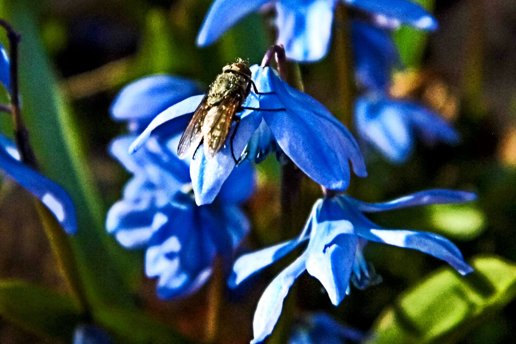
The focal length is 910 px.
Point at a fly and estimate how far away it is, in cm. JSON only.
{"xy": [219, 111], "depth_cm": 8.7}
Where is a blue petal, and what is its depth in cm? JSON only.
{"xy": [416, 200], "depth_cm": 9.2}
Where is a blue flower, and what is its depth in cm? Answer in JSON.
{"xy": [273, 131], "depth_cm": 8.5}
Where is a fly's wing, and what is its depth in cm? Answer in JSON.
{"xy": [193, 129], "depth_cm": 9.1}
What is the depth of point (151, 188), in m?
0.113
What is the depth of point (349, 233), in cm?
8.9
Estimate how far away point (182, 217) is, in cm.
10.9
